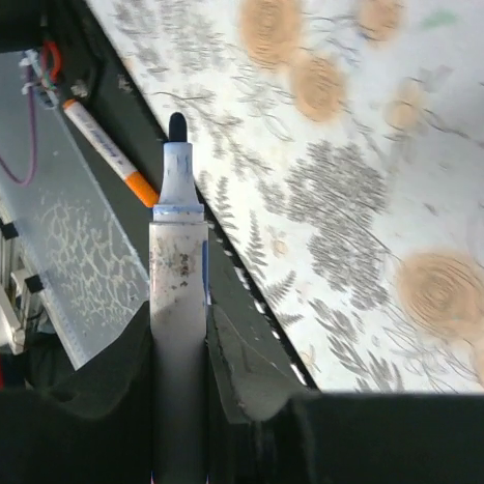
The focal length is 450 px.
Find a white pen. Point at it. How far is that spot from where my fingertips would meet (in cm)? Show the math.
Where the fingertips would meet: at (183, 309), depth ≈ 14.9 cm
White pen: at (177, 260), depth ≈ 13.1 cm
Ahead = object depth − fingertip depth = 13.1 − 14.9 = -1.8 cm
Right of the fingertips ≈ -0.1 cm
Down from the fingertips ≈ -1.6 cm
Distance = √(ahead² + right² + down²) = √((-1.8)² + (-0.1)² + (-1.6)²) = 2.4 cm
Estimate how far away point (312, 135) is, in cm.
21.5
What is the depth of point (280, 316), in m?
0.282
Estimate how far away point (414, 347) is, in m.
0.210
